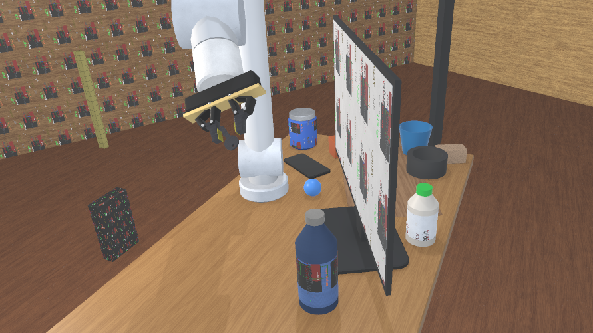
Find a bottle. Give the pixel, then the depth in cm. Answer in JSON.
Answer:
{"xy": [422, 217], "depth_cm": 87.7}

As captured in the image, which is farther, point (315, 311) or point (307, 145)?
point (307, 145)

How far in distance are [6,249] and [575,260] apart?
287.8cm

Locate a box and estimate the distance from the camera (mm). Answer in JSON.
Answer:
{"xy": [454, 152], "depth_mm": 1207}

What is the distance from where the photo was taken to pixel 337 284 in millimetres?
756

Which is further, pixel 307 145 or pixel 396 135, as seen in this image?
pixel 307 145

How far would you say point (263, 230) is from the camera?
987 mm

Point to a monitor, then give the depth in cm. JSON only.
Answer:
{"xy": [366, 159], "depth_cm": 73.9}

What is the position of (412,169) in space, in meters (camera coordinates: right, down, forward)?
(0.295, 0.008, 1.162)

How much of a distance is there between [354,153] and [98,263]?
1.90m

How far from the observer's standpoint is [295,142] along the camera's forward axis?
134.7cm

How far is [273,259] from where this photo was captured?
0.90m

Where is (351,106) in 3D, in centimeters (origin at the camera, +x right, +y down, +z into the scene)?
(10.2, -11.2, 84.2)

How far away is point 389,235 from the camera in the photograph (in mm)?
625

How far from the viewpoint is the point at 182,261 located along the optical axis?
90.7 cm

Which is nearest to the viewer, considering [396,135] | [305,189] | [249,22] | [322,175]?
[396,135]

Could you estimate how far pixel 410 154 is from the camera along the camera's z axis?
1.17m

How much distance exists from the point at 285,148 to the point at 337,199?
33.7 cm

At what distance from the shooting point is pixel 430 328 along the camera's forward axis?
5.932 ft

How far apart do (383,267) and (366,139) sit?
0.20 m
